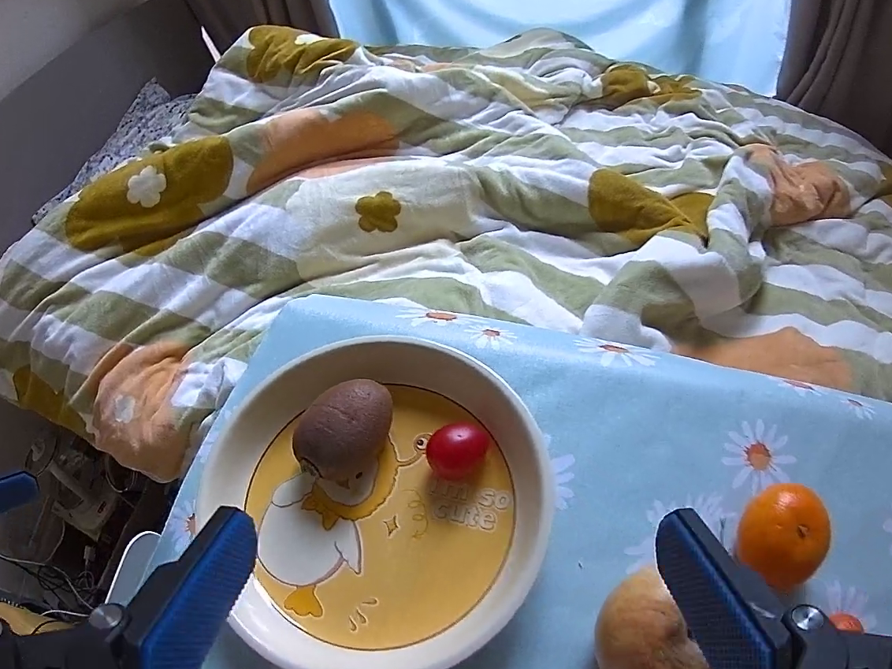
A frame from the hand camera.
<question>If the arm must approach the yellowish apple from the side without crossing over the red cherry tomato at x=456, y=450 in the image, should it come from the left or right?</question>
<answer>right</answer>
<question>To push the red cherry tomato at x=456, y=450 toward the yellowish apple, which side of the red cherry tomato at x=456, y=450 does my hand go on, right or left, from the camera's view?</question>
<answer>left</answer>
<question>In a depth visualization where nearer surfaces are drawn brighter, which would appear darker, the yellowish apple or the brown kiwi?</question>
<answer>the brown kiwi</answer>
